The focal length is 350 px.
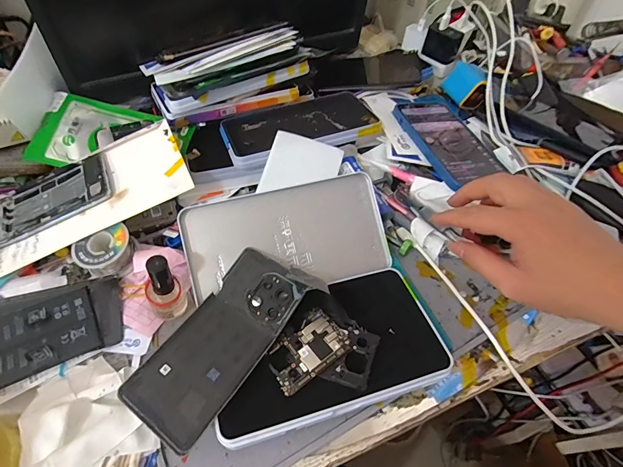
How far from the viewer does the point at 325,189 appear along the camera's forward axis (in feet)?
1.16

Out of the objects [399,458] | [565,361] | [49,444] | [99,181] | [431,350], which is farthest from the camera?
[399,458]

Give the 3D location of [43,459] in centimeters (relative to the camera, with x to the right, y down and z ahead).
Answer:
(-18.0, 15.2, 22.0)

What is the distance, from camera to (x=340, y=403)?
264 millimetres

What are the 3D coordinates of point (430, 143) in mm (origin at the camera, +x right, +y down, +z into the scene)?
(144, -111, 443)

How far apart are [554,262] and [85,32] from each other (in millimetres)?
665

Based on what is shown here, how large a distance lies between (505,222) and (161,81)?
1.233 ft

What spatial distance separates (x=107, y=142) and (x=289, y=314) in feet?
1.02

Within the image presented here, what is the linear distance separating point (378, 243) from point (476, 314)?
10.7 cm

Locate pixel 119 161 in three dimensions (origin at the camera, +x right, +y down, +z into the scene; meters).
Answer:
(-0.216, -0.081, 0.374)

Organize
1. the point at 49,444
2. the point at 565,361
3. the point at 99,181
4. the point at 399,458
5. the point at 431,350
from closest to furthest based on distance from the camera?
the point at 49,444 < the point at 431,350 < the point at 99,181 < the point at 565,361 < the point at 399,458

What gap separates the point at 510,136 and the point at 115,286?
498 mm

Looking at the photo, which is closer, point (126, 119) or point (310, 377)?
point (310, 377)

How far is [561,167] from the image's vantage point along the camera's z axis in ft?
1.45

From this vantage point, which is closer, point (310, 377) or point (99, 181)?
point (310, 377)

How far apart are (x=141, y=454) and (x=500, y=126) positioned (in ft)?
1.74

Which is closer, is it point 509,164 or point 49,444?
point 49,444

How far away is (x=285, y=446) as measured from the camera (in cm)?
26.2

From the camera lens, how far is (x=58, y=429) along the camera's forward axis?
0.760 ft

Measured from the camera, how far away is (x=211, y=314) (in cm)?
29.7

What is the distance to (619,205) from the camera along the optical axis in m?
0.45

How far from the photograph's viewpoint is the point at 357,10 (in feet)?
1.77

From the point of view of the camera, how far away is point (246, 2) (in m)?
0.55
